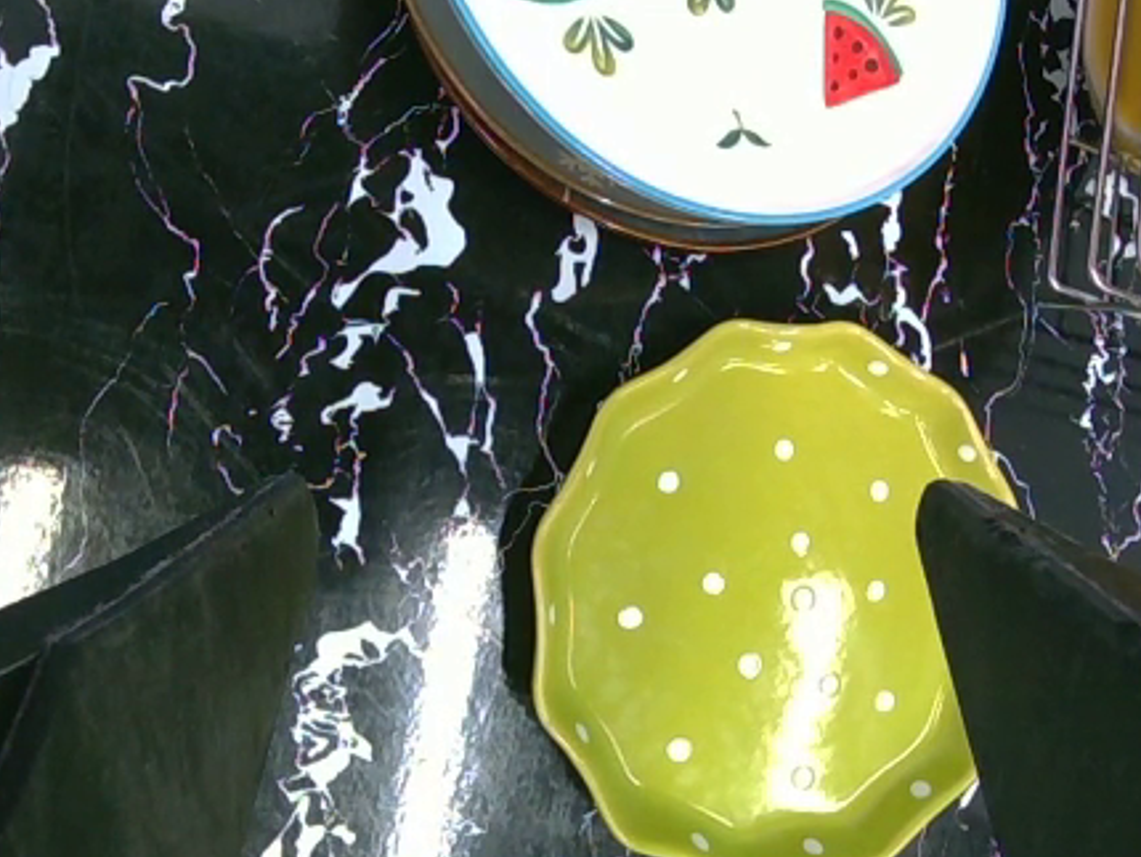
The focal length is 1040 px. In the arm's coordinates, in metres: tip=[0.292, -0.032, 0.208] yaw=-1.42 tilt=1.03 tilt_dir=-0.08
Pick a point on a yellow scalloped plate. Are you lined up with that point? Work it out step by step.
Yellow scalloped plate: at (744, 685)
Where the gripper would land if lowered vertically: (403, 503)
Error right in the picture ≈ 0.119 m
Error up in the picture ≈ -0.063 m
Picture right, in the arm's axes = (cos(yaw), sin(yaw)) = (cos(-1.42), sin(-1.42)) = (0.150, -0.989)
Picture up, in the arm's axes = (-sin(yaw), cos(yaw)) = (0.989, 0.150)
Move = error right × picture right + error up × picture up = 0.119 × (0.150, -0.989) + (-0.063) × (0.989, 0.150) = (-0.044, -0.127) m
New position = tip + move = (0.292, -0.032) + (-0.044, -0.127) = (0.248, -0.159) m
Length of the move = √((-0.044)² + (-0.127)²) = 0.134 m
Lined up (within 0.02 m)? 0.134 ≥ 0.02, so no
